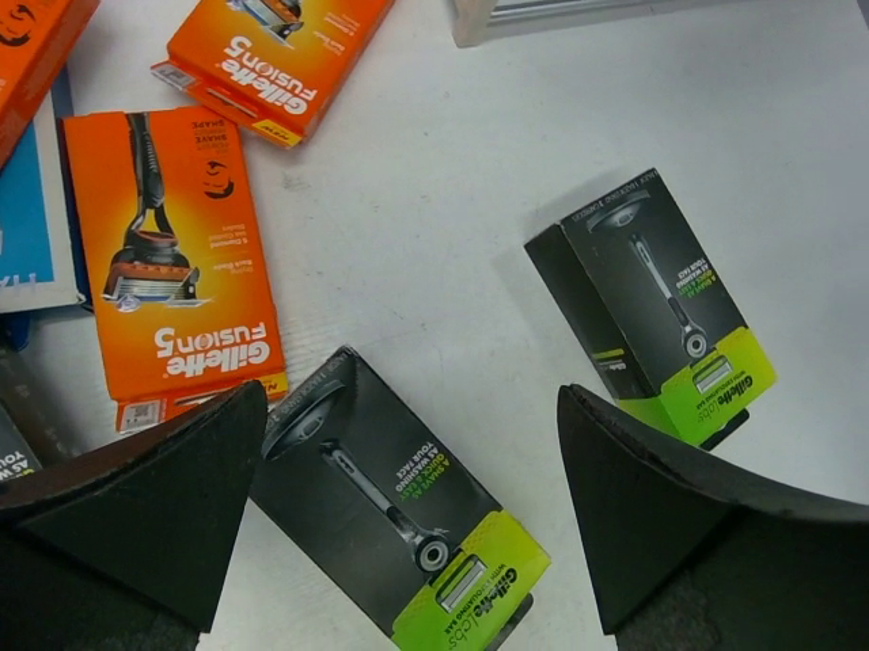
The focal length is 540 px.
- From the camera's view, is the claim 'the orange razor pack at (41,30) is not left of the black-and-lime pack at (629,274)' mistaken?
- yes
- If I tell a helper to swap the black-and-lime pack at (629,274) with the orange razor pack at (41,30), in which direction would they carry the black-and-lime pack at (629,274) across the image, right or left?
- left
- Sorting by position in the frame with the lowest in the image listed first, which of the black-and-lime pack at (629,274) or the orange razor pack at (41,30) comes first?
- the black-and-lime pack
